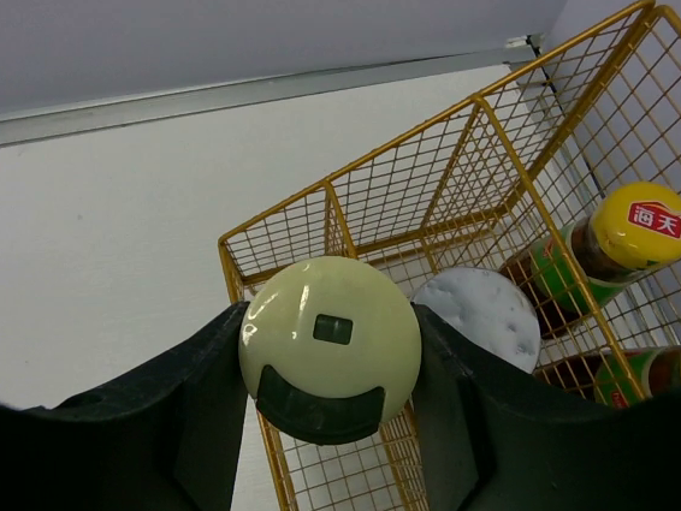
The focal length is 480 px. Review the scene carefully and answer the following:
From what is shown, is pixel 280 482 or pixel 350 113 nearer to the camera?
pixel 280 482

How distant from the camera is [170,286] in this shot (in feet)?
1.29

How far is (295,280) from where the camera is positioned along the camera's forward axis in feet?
0.40

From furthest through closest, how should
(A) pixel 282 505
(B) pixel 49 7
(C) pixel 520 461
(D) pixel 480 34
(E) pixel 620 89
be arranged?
1. (D) pixel 480 34
2. (E) pixel 620 89
3. (B) pixel 49 7
4. (A) pixel 282 505
5. (C) pixel 520 461

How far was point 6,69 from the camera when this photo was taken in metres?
0.42

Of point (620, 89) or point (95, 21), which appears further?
point (620, 89)

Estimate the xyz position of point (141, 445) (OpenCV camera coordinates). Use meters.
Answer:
(-0.028, 0.027, 0.067)

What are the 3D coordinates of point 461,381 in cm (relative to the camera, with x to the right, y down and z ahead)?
(2.2, 2.3, 8.7)

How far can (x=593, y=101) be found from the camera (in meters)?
0.26

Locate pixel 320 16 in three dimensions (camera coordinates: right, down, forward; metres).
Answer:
(-0.019, -0.225, 0.439)

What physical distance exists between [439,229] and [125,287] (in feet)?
0.88

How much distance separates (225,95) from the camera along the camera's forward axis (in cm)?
47.8

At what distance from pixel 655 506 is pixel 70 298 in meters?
0.43

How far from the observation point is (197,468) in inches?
3.67

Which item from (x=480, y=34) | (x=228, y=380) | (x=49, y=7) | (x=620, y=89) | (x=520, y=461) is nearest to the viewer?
(x=520, y=461)

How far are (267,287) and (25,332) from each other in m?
0.35

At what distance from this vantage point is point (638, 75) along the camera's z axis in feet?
1.34

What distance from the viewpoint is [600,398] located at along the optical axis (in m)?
0.21

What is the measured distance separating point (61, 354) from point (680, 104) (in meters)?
0.53

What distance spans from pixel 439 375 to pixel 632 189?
12.7 centimetres

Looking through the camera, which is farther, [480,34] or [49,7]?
[480,34]

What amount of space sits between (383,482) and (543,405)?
1.010 feet

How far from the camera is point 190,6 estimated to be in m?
0.40
